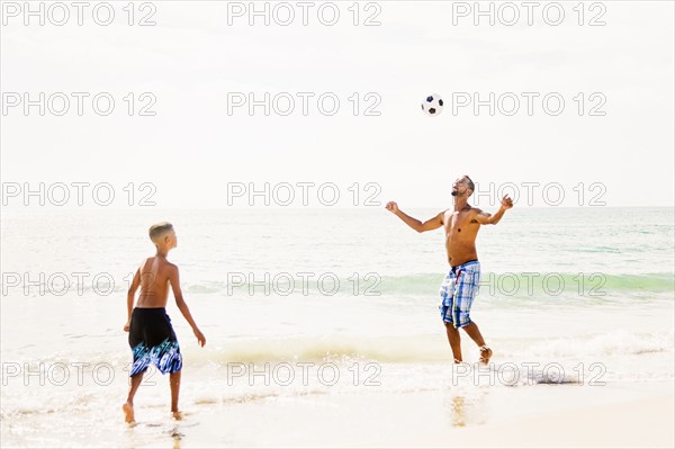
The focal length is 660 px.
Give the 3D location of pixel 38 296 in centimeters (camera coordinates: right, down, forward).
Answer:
(-613, 148, 1359)

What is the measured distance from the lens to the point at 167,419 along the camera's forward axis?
17.9 ft

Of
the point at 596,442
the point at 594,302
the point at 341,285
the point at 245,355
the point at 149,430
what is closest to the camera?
the point at 596,442

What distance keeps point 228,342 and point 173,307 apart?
4.16 meters

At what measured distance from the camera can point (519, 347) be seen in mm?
9203

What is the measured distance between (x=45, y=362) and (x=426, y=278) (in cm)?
1180

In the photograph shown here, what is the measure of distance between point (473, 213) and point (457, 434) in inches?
115

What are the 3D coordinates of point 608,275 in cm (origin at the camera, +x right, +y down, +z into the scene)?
(826, 155, 2020)

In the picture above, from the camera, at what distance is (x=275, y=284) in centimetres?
1722

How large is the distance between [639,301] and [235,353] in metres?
10.4

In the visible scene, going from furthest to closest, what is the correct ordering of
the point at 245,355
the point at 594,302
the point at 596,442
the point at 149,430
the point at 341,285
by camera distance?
the point at 341,285 → the point at 594,302 → the point at 245,355 → the point at 149,430 → the point at 596,442

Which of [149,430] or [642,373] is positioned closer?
[149,430]

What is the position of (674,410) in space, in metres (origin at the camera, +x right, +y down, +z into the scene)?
(2.67, 1.47, 5.24)

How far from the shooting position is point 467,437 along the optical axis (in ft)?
15.0

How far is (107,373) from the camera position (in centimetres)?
772

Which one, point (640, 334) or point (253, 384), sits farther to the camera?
point (640, 334)

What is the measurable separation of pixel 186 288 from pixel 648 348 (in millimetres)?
10943

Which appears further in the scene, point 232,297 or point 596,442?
point 232,297

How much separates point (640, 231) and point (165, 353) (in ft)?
136

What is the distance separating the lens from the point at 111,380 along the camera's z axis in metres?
7.30

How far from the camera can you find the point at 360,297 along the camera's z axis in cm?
1509

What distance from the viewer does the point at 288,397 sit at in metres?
6.18

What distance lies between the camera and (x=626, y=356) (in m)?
8.39
